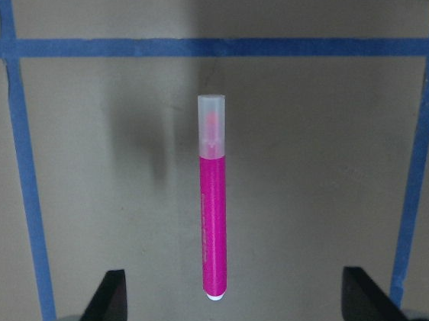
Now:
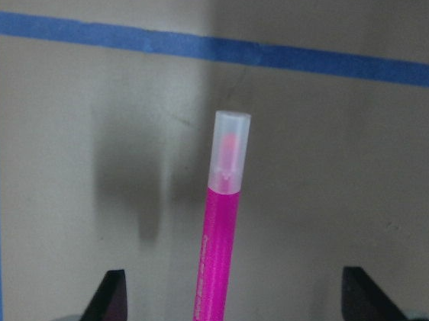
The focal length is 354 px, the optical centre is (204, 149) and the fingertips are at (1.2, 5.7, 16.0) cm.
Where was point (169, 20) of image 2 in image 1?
[152, 30]
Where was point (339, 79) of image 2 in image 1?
[289, 59]
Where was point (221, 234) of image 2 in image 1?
[215, 191]
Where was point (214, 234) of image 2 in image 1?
[209, 192]
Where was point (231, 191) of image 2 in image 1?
[218, 156]
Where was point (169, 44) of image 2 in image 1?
[154, 48]
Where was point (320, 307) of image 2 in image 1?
[302, 243]
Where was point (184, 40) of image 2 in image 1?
[166, 44]
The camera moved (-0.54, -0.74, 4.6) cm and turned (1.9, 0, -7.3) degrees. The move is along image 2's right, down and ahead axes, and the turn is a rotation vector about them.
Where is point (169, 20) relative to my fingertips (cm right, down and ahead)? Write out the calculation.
In image 1: (152, 30)
Lens distortion: small
Without the rotation = (152, 30) rotated by (-1.9, 0, 7.3) degrees = (167, 37)
Parallax in y = 37 − 20 = 17 px
Pixels from centre = 37 − 149 = -112 px
Depth = (focal length × move down − pixels from centre × move ahead) ÷ parallax = (354 × (-0.74) − (-112) × 4.6) ÷ 17 = (-261.96 − (-515.2)) ÷ 17 = 253.24 ÷ 17 = 14.9 cm
Right of the camera = (x − centre x) × depth ÷ focal length = (169 − 204) × 14.9 ÷ 354 = -1.5 cm
Down from the camera = (y − centre y) × depth ÷ focal length = (20 − 149) × 14.9 ÷ 354 = -5.4 cm
Offset = (right, down, depth) − fingertips = (-1.5, -5.4, 14.9) − (1.2, 5.7, 16.0) = (-2.7, -11.1, -1.1) cm
Would closing now pinch that exact spot? no
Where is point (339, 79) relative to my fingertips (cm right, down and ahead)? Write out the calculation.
In image 1: (289, 59)
Lens distortion: small
Without the rotation = (289, 59) rotated by (-1.9, 0, 7.3) degrees = (298, 83)
Parallax in x = 298 − 339 = -41 px
Pixels from centre = 298 − 204 = 94 px
Depth = (focal length × move right − pixels from centre × move ahead) ÷ parallax = (354 × (-0.54) − 94 × 4.6) ÷ (-41) = (-191.16 − 432.4) ÷ (-41) = -623.56 ÷ (-41) = 15.2 cm
Right of the camera = (x − centre x) × depth ÷ focal length = (339 − 204) × 15.2 ÷ 354 = 5.8 cm
Down from the camera = (y − centre y) × depth ÷ focal length = (79 − 149) × 15.2 ÷ 354 = -3.0 cm
Offset = (right, down, depth) − fingertips = (5.8, -3.0, 15.2) − (1.2, 5.7, 16.0) = (4.6, -8.7, -0.8) cm
Would closing now pinch that exact spot? no
